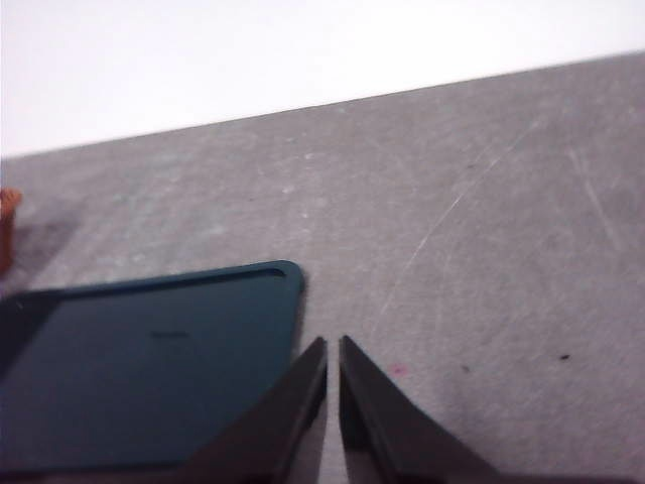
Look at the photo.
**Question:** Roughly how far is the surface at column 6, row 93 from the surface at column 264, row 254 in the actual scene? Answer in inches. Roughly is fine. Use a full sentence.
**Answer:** The surface at column 6, row 93 and the surface at column 264, row 254 are 25 in apart.

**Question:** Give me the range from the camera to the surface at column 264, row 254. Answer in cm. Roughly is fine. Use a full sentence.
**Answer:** The estimated depth of the surface at column 264, row 254 from the camera is 39 cm.

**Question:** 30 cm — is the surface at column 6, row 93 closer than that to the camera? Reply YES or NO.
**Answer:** NO

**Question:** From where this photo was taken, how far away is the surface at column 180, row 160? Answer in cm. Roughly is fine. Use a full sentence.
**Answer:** The z-distance from the camera to the surface at column 180, row 160 is 62 cm.

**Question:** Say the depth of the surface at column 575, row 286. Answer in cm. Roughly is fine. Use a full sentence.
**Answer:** The distance between the lens and the surface at column 575, row 286 is 29 cm.

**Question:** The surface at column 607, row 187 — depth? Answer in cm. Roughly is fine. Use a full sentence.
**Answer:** The depth of the surface at column 607, row 187 is 38 cm.

